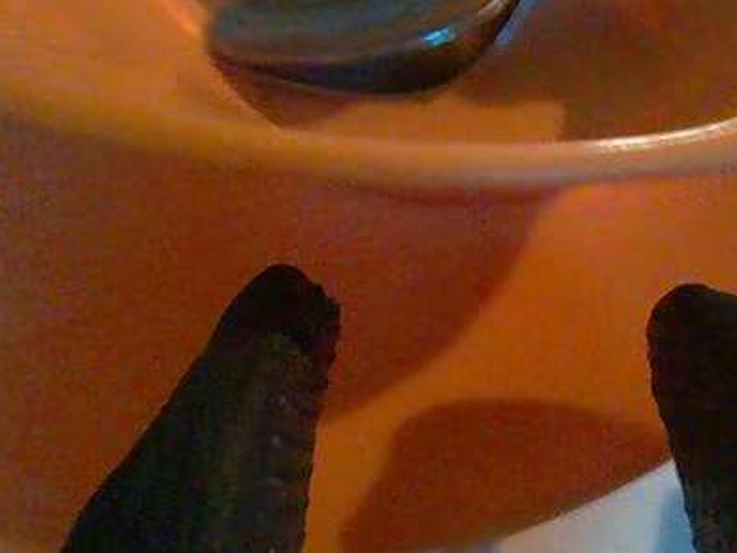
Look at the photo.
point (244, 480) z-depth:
68 millimeters
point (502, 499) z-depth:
105 millimeters
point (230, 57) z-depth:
146 millimeters
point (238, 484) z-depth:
67 millimeters
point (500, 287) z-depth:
137 millimeters
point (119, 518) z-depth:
65 millimeters
